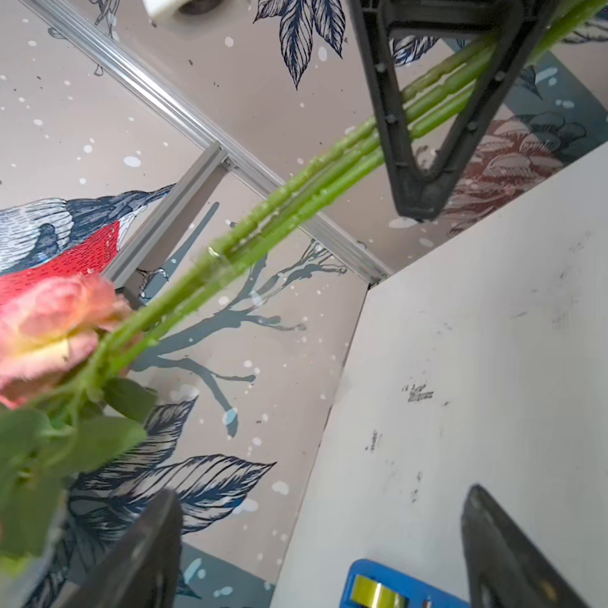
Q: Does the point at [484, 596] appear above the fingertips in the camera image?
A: no
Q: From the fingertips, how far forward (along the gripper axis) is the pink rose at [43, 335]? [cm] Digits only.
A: 9.5
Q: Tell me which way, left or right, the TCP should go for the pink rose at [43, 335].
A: left
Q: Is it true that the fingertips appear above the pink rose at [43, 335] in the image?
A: no
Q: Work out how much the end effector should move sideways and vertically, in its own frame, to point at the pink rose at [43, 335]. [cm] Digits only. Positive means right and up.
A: -12.3, -2.6
